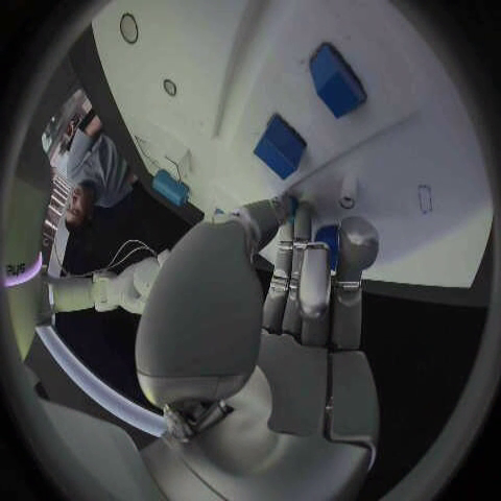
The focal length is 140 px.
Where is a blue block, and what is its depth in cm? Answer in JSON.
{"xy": [281, 146], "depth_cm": 5.8}
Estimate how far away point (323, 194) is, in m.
0.094
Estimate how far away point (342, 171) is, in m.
0.069
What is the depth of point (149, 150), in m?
0.128
